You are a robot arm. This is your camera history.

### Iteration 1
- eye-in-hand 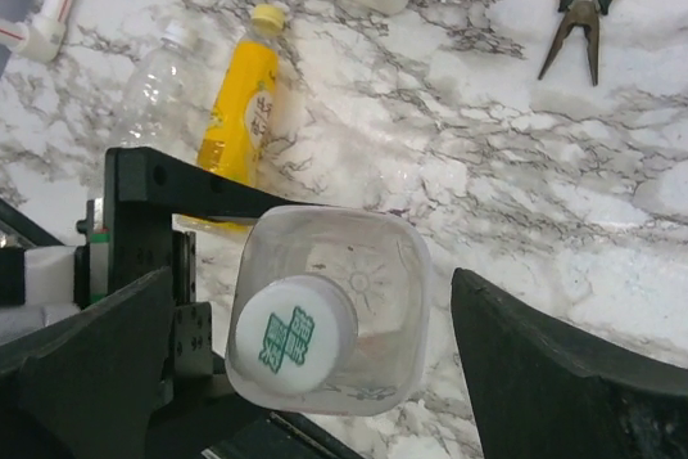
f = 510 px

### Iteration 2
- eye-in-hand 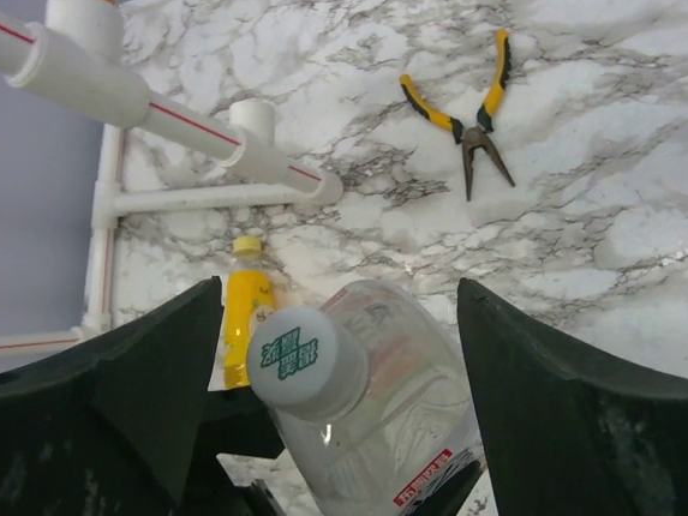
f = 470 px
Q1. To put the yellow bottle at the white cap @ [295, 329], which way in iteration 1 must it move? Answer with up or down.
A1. down

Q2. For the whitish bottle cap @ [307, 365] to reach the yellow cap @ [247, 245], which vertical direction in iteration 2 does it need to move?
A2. up

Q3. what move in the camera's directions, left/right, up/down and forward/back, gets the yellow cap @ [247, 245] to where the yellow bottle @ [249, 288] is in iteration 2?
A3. 10 mm to the right, 44 mm down and 33 mm back

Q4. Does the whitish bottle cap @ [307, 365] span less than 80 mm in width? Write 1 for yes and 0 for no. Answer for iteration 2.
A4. 1

